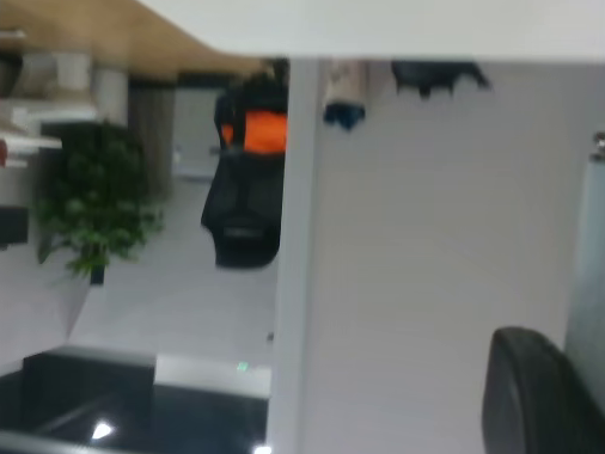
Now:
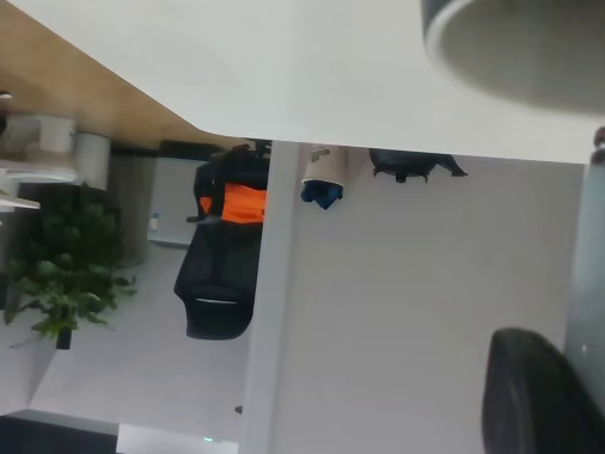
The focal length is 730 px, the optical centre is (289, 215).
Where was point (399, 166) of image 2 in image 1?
[423, 81]
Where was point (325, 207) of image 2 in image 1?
[348, 129]
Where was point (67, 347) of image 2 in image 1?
[101, 282]
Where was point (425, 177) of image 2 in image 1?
[449, 91]
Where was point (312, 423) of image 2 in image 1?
[343, 345]
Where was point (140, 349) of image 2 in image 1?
[171, 282]
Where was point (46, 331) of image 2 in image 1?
[79, 268]
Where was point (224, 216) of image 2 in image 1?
[246, 147]
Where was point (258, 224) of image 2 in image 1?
[281, 152]
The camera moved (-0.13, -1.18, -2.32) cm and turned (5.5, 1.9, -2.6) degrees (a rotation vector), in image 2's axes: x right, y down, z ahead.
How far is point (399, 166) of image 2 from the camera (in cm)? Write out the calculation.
In image 1: (423, 81)
Lens distortion: small
Corrected for the turn = (423, 81) rotated by (-5.5, -1.9, 2.6) degrees = (401, 158)
Disparity in y = 158 - 166 = -8 px, too small to triangulate
Depth ≈ 150.2 cm
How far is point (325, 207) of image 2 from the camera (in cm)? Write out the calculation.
In image 1: (348, 129)
Lens distortion: small
Corrected for the turn = (348, 129) rotated by (-5.5, -1.9, 2.6) degrees = (326, 202)
Disparity in y = 202 - 207 = -5 px, too small to triangulate
Depth ≈ 162.1 cm
